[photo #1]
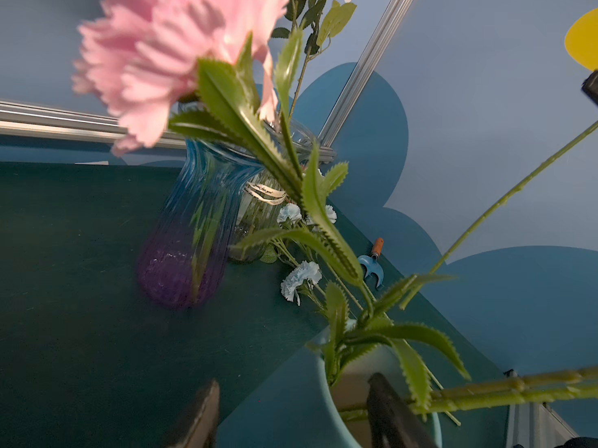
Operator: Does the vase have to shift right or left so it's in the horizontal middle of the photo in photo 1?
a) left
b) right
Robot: b
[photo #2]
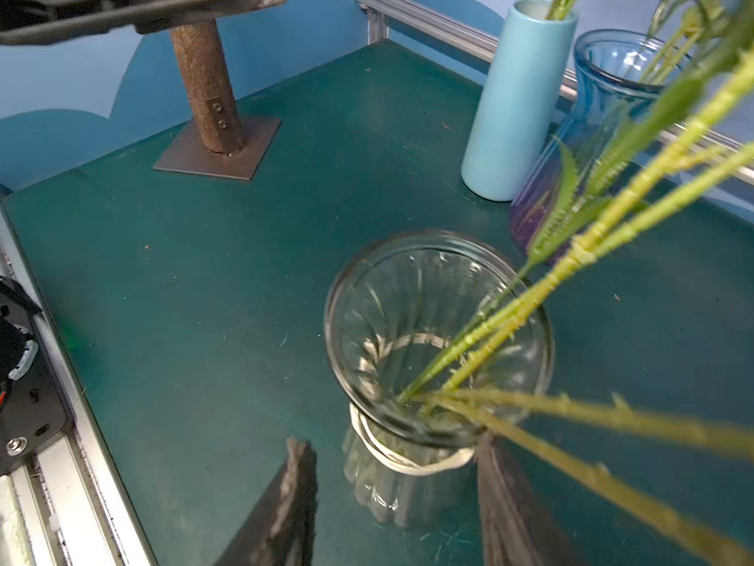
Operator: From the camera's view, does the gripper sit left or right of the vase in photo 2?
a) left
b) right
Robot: a
